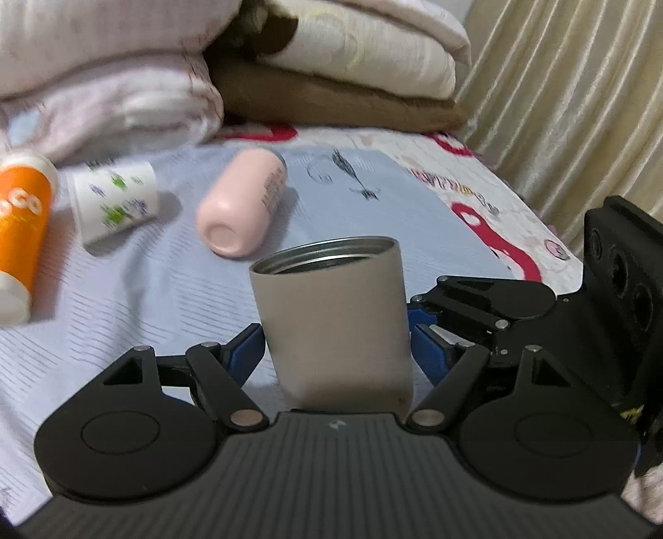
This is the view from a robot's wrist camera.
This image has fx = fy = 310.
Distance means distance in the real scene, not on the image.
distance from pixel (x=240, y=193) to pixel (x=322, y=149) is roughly 25.9 centimeters
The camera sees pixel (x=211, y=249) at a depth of 24.6 centimeters.
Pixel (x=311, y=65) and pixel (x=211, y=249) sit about 40.3 centimeters from each other.
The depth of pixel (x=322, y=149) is 46.1 centimeters.
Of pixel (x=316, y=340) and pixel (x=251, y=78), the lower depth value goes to pixel (x=316, y=340).
